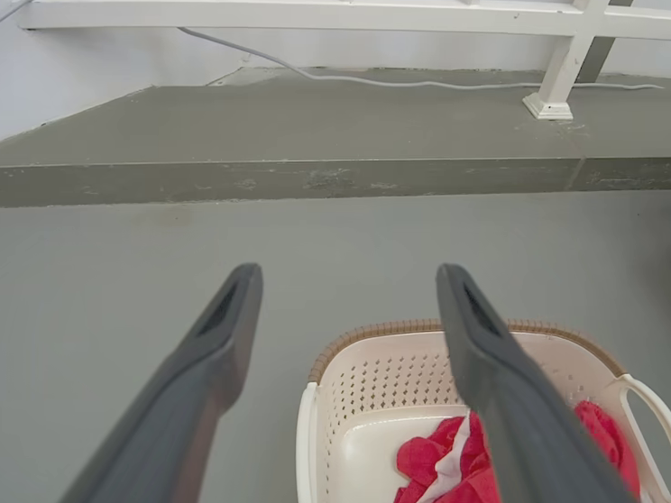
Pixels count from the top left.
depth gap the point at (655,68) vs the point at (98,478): 0.931 metres.
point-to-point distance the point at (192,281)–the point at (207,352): 0.555 metres.
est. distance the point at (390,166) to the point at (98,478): 0.680 metres.
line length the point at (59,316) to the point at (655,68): 1.268 metres.
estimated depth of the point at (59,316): 0.562 metres.
